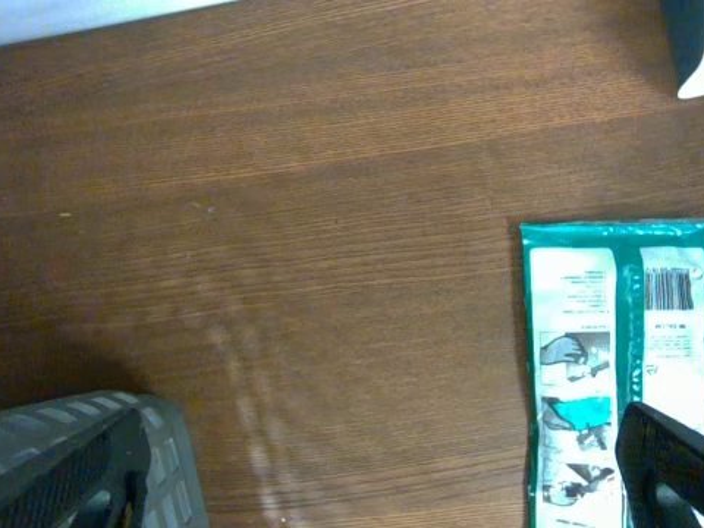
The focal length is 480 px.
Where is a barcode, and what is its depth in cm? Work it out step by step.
Location: (666, 279)
Endpoints: (646, 289), (690, 289)
Apparent size = 690 - 646 = 44 px
Actual size ≈ 3.3 cm
Depth = focal length × actual size / apparent size = 480 × 3.3 / 44 = 36.0 cm
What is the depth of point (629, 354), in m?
0.346
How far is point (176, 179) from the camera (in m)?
0.394
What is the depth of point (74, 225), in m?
0.398
